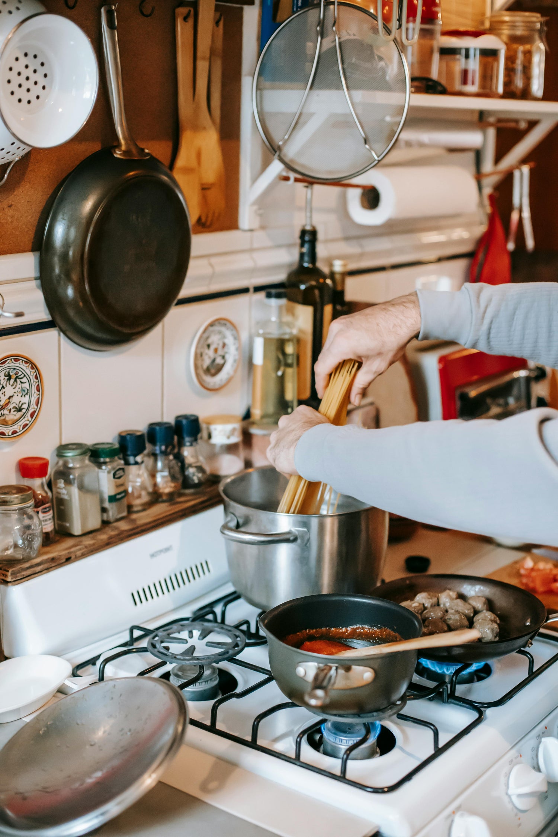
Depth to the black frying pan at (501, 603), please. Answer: 1.714 m
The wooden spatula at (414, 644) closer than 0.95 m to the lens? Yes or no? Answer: no
